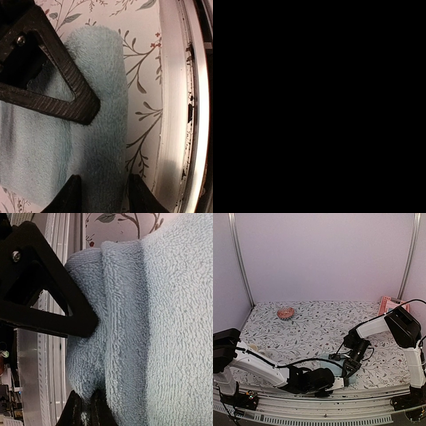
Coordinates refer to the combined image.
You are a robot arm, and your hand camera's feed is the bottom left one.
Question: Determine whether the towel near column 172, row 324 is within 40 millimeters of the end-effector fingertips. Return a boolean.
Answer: False

